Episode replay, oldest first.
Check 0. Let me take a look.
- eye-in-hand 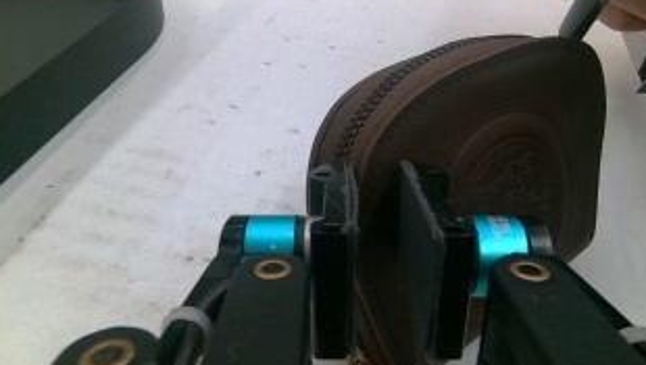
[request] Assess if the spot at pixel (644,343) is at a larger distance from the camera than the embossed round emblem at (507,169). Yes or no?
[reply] no
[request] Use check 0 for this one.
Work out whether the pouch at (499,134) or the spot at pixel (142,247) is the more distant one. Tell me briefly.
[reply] The spot at pixel (142,247).
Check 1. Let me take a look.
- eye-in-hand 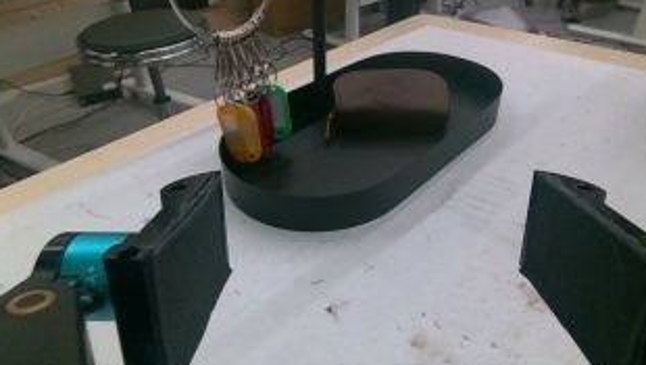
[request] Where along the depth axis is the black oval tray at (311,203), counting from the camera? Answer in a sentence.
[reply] I'd estimate 11.6 inches.
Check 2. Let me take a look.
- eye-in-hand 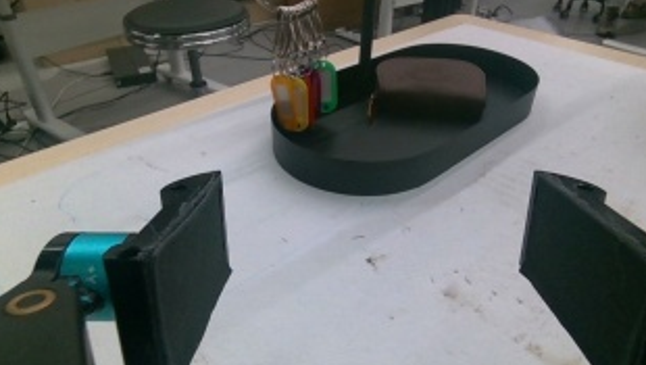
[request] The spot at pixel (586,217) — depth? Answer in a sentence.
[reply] The depth is 3.3 inches.
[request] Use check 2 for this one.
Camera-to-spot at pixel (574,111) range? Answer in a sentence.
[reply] The depth is 17.6 inches.
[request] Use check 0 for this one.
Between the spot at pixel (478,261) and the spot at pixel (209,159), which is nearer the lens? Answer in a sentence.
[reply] That would be the spot at pixel (478,261).
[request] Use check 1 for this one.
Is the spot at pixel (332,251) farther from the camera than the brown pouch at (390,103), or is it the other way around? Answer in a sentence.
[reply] The brown pouch at (390,103) is the more distant one.
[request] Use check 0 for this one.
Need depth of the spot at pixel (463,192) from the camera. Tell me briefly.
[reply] 4.4 inches or so.
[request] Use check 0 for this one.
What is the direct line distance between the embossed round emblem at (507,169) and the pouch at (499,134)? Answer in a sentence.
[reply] The distance is about 0.5 inches.
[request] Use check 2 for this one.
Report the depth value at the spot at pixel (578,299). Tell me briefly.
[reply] Maybe 3.4 inches.
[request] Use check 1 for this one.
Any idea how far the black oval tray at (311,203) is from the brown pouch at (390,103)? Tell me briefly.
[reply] Around 6.2 inches, point to point.
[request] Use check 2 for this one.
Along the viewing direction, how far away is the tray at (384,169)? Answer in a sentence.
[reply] The camera is 12.6 inches from the tray at (384,169).
